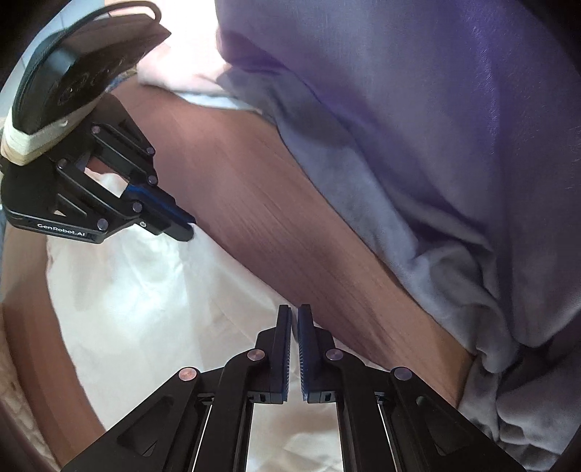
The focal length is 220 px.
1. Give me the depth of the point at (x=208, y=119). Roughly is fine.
Measured from the camera, the point at (x=208, y=119) is 11 inches away.
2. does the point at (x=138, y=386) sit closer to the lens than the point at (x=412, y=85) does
No
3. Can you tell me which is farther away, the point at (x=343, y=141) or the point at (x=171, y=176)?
Comparing the point at (x=343, y=141) with the point at (x=171, y=176), the object at greater depth is the point at (x=171, y=176).
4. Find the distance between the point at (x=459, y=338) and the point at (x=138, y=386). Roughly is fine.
The Euclidean distance from the point at (x=459, y=338) to the point at (x=138, y=386) measures 12 inches.
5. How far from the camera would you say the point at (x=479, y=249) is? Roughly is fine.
The distance from the camera to the point at (x=479, y=249) comes out to 6 inches.
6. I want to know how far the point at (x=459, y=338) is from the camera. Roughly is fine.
The picture puts the point at (x=459, y=338) at a depth of 6 inches.
